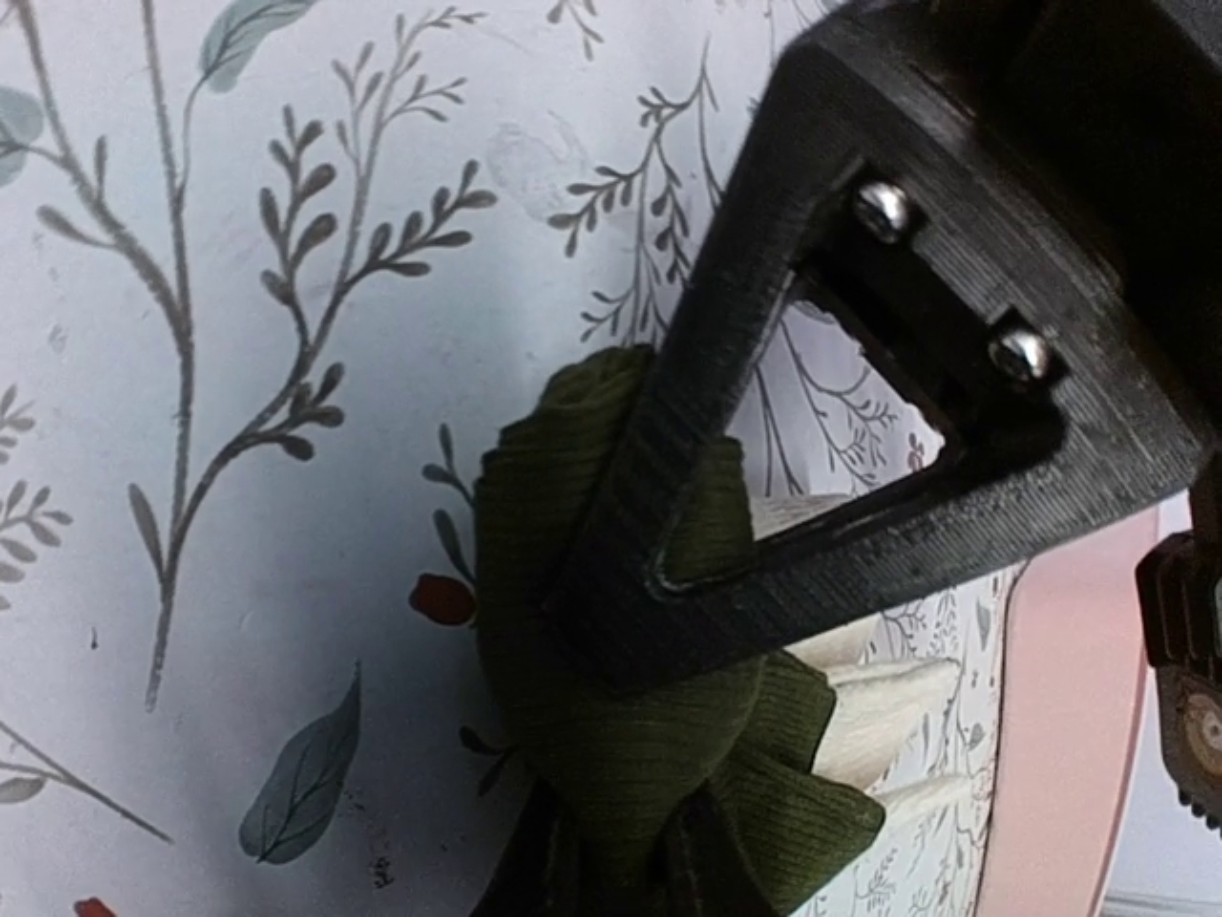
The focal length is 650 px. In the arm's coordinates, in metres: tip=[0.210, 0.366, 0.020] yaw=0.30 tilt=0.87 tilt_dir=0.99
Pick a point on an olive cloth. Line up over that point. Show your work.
Olive cloth: pixel (707, 755)
Spot straight below the gripper: (568, 762)
Offset right in the image ~ -0.003 m
Offset up in the image ~ 0.013 m
Image right, in the arm's axes = (cos(yaw), sin(yaw)) = (cos(0.30), sin(0.30)) = (0.955, 0.296)
Image up, in the arm's axes = (-sin(yaw), cos(yaw)) = (-0.296, 0.955)
Move = offset right * image right + offset up * image up = -0.003 * (0.955, 0.296) + 0.013 * (-0.296, 0.955) = (-0.007, 0.012) m
Target = tip + move = (0.210, 0.366) + (-0.007, 0.012) = (0.203, 0.378) m
Length of the move = sqrt((-0.007)**2 + 0.012**2) = 0.014 m
Lined up before moving (within 0.02 m)? 0.014 < 0.02, so yes
